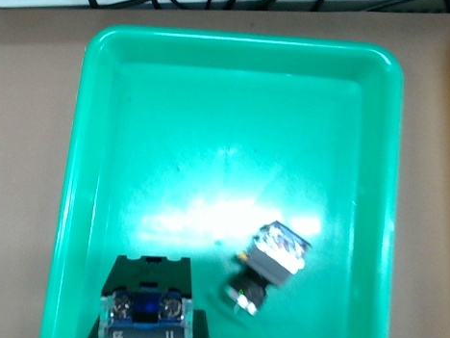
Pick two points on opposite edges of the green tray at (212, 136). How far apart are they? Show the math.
True size ~ 25.3 cm
Edges: (63, 186), (394, 237)
Apparent size = sqrt((394 - 63)**2 + (237 - 186)**2) = 335 px
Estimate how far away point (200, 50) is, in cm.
30.8
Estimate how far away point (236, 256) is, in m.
0.300
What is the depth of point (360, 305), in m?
0.281
